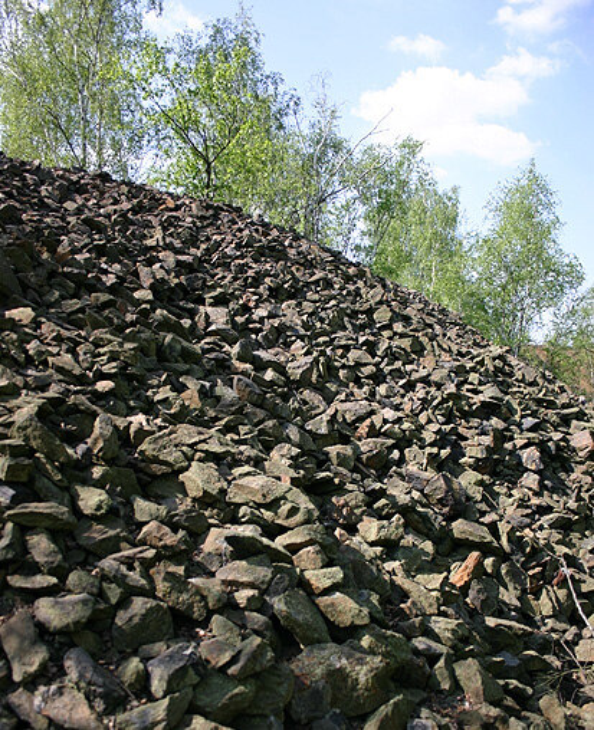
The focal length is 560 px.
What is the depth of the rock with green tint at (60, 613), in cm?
277.7
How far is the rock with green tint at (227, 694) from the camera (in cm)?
269.9
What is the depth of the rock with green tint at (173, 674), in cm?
270.3
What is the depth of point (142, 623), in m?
2.924
